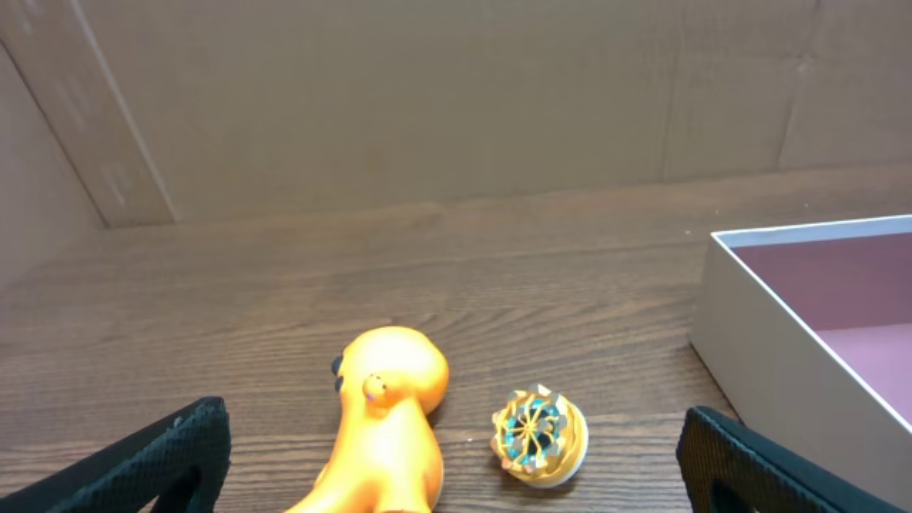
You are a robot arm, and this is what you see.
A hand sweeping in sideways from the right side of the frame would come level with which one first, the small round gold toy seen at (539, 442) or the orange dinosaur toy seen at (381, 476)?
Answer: the small round gold toy
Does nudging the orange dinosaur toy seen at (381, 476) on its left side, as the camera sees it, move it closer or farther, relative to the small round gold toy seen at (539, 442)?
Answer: closer
